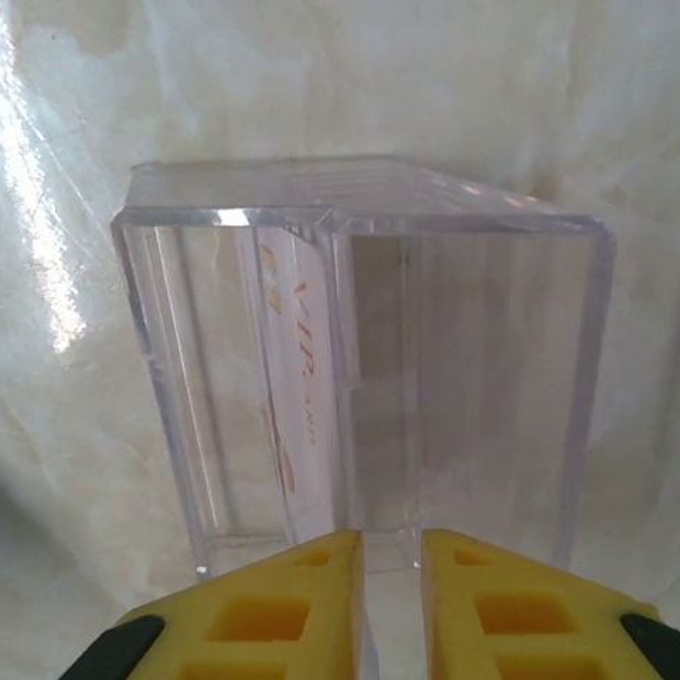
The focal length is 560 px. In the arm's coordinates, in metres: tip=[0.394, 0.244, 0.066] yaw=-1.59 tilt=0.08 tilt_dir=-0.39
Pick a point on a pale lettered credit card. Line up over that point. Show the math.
Pale lettered credit card: pixel (298, 384)
Going straight down, the gripper lands at: (385, 402)
Gap right in the picture ≈ -0.022 m
Gap up in the picture ≈ 0.007 m
Picture right, in the arm's axes = (cos(yaw), sin(yaw)) = (cos(-1.59), sin(-1.59)) = (-0.019, -1.000)
Picture up, in the arm's axes = (-sin(yaw), cos(yaw)) = (1.000, -0.019)
Move = gap right × picture right + gap up × picture up = -0.022 × (-0.019, -1.000) + 0.007 × (1.000, -0.019) = (0.007, 0.022) m
Target = tip + move = (0.394, 0.244) + (0.007, 0.022) = (0.401, 0.266) m
Distance to move = √(0.007² + 0.022²) = 0.023 m
Lined up before the move (within 0.02 m)? 0.023 ≥ 0.02, so no
